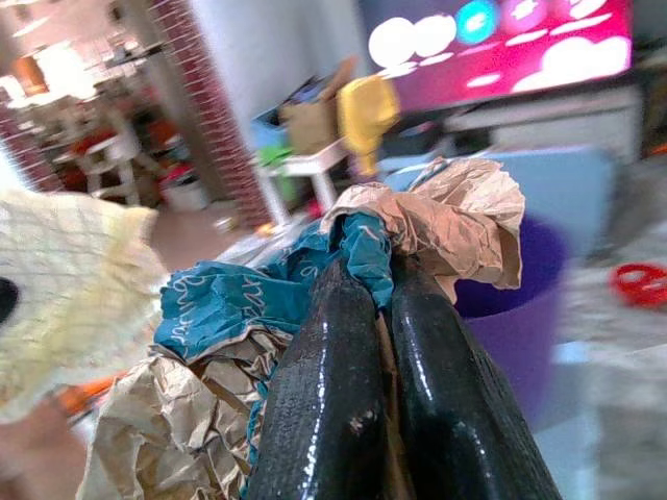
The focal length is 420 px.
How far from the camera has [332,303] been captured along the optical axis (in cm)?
6.9

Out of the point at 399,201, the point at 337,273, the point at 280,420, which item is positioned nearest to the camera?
the point at 280,420

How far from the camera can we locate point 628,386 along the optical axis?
0.957 metres

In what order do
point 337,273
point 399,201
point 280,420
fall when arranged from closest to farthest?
point 280,420
point 337,273
point 399,201

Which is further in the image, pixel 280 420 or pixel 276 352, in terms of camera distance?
pixel 276 352

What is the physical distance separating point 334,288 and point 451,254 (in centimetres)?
4.0

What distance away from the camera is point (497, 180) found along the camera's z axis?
4.94 inches

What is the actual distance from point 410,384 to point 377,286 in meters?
0.021

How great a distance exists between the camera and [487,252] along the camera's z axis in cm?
11.1

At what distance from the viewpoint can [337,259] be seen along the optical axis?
0.278 feet

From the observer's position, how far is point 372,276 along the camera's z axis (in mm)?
78

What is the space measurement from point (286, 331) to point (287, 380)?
1.50 inches

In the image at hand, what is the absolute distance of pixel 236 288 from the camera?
105 mm

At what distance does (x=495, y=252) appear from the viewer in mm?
111

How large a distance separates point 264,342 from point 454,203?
6.9 centimetres

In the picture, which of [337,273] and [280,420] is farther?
[337,273]

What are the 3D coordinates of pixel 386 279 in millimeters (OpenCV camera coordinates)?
(10, 7, 78)

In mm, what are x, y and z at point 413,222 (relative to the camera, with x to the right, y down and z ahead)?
(20, -5, 99)

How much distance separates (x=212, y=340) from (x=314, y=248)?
0.033m

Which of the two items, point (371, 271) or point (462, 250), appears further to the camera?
point (462, 250)

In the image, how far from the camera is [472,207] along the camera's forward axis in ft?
0.403

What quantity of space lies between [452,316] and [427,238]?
0.034 m

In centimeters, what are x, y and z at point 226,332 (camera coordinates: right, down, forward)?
(-2.4, 2.1, 9.7)
